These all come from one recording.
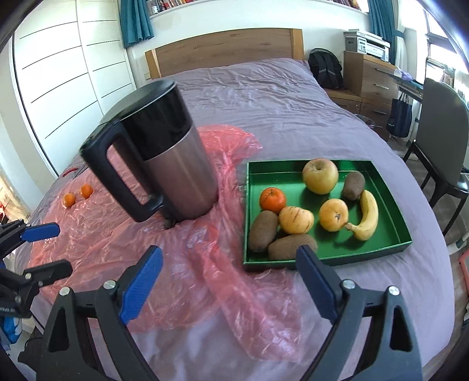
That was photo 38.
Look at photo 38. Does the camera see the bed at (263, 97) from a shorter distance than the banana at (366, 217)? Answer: no
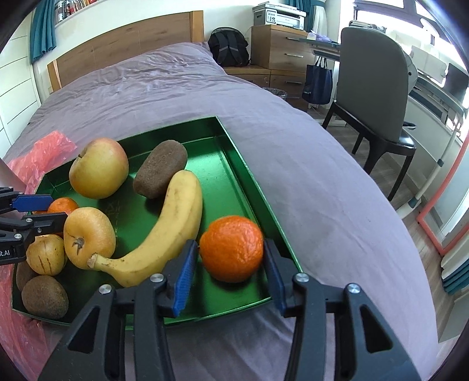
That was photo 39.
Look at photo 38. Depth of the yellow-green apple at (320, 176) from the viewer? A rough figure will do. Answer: 11 in
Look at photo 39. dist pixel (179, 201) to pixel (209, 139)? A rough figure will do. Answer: 5 in
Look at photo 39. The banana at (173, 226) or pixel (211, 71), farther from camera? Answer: pixel (211, 71)
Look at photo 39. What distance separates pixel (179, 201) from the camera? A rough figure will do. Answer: 5 in
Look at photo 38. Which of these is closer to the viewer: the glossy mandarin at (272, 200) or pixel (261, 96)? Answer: the glossy mandarin at (272, 200)
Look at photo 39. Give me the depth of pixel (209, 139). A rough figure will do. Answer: 9 in
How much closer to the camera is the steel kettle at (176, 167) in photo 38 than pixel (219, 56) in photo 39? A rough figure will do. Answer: 34 in
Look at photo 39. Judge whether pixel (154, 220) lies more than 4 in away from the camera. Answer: yes
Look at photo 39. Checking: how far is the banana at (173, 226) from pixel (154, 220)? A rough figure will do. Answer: 2 in
